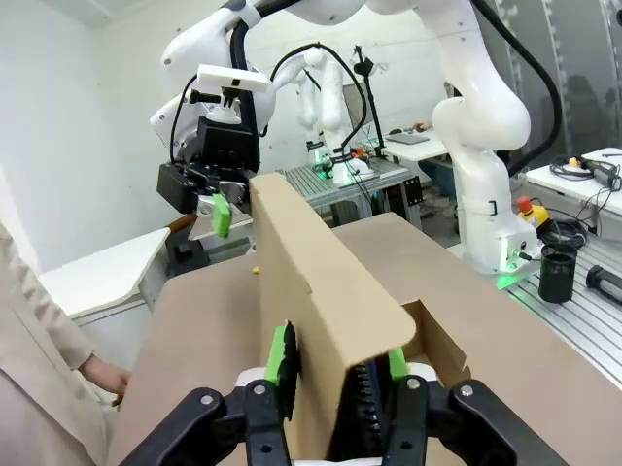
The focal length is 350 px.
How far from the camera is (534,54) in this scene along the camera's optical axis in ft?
7.850

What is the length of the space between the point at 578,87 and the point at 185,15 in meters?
3.396

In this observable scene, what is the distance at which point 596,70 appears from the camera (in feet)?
6.019

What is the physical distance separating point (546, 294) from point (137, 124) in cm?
314.1

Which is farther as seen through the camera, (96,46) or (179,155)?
(96,46)

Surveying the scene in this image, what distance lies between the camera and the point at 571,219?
0.769 meters

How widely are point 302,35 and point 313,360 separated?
327.8cm

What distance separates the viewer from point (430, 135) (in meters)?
2.197

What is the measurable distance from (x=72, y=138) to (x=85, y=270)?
52.47 inches

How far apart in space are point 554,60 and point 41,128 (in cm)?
374.3

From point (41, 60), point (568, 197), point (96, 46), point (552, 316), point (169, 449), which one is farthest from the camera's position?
point (96, 46)

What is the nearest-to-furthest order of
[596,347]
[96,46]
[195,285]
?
[596,347] → [195,285] → [96,46]

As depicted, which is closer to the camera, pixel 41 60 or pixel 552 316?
pixel 552 316

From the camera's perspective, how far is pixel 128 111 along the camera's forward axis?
267.3 centimetres

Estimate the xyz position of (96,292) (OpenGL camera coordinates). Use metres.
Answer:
(-0.609, -0.152, -0.861)

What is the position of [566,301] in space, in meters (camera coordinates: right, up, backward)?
(0.517, -0.127, -0.580)

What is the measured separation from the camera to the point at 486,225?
700mm

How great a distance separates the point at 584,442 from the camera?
217 millimetres

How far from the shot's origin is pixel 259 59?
2.812 m

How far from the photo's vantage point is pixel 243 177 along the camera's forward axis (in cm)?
35.2

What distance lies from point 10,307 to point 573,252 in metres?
0.950

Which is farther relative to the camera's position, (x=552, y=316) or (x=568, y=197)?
(x=568, y=197)

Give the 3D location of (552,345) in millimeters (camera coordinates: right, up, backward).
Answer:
(291, -129, -344)
